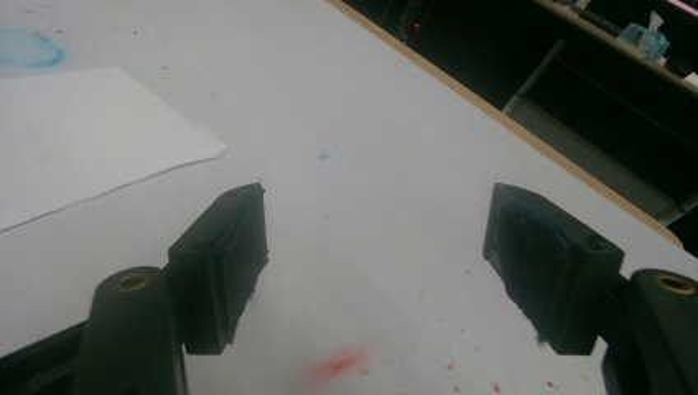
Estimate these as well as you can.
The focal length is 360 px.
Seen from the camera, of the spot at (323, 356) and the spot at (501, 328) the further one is the spot at (501, 328).
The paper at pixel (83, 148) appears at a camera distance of 7.6in.
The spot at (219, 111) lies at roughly 10.1in from the camera.
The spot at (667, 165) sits 53.3in from the camera.
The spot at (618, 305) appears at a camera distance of 2.5in.
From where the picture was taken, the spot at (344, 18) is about 19.5in away.
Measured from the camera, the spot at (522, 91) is 61.0in away.
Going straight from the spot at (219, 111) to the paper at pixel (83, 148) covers 3.5in.
